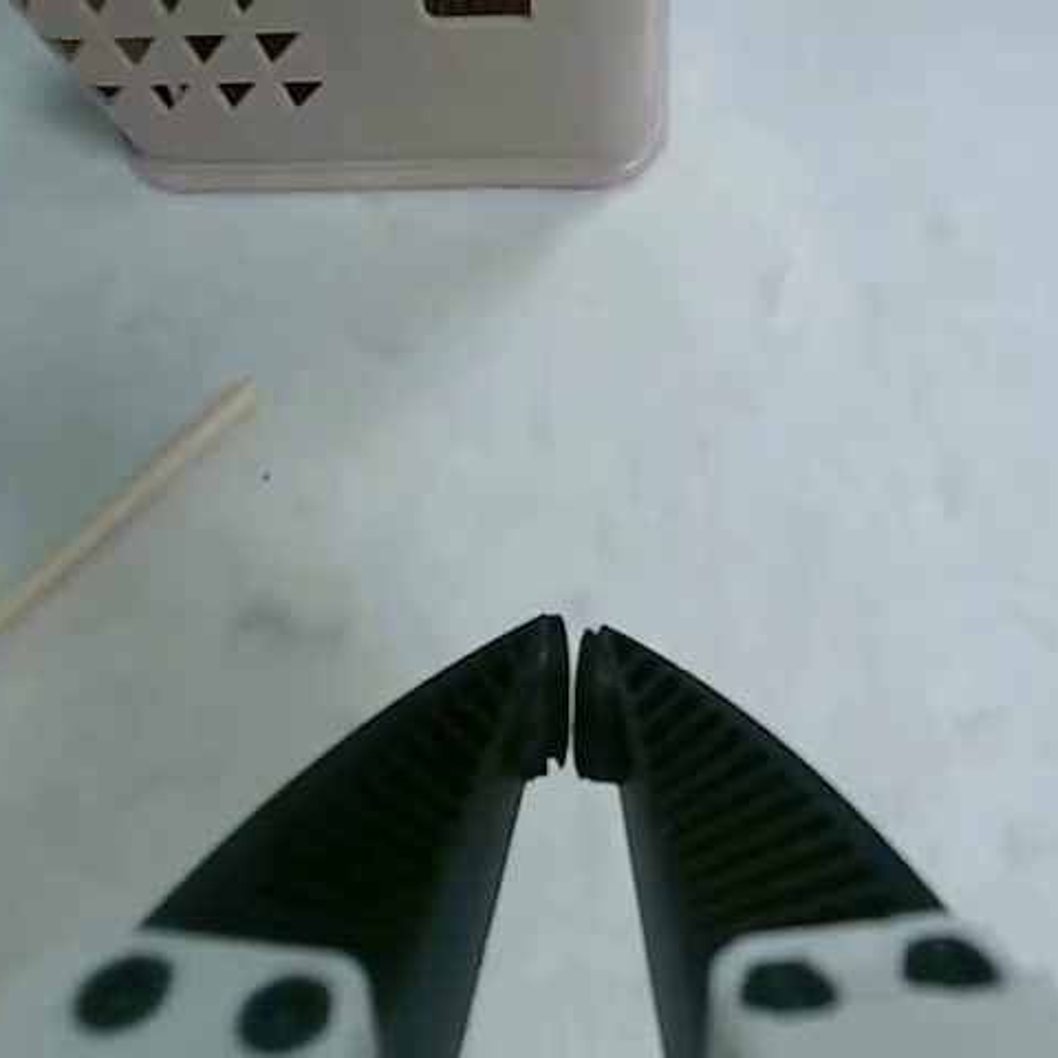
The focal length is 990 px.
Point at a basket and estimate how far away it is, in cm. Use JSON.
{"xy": [389, 100], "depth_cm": 23.0}
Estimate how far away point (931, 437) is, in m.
0.236
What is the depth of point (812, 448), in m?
0.237
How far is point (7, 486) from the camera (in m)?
0.246
